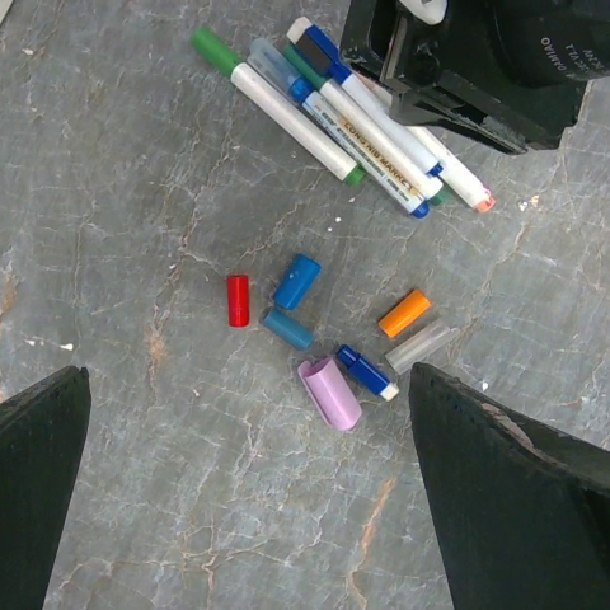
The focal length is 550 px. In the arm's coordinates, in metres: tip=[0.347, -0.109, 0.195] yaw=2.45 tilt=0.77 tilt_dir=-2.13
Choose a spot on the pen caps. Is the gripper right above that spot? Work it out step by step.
Pen caps: pixel (296, 282)
Where the gripper would land: (287, 303)
Offset right in the picture ≈ 0.005 m
Offset up in the picture ≈ 0.012 m
Picture right, in the arm's axes = (cos(yaw), sin(yaw)) = (cos(2.45), sin(2.45)) = (-0.770, 0.638)
Picture up, in the arm's axes = (-sin(yaw), cos(yaw)) = (-0.638, -0.770)
Move = offset right * picture right + offset up * picture up = 0.005 * (-0.770, 0.638) + 0.012 * (-0.638, -0.770) = (-0.012, -0.006) m
Goal = tip + move = (0.347, -0.109) + (-0.012, -0.006) = (0.335, -0.115) m
Length of the move = sqrt((-0.012)^2 + (-0.006)^2) = 0.013 m
Lined up (within 0.02 m)? 0.013 < 0.02, so yes
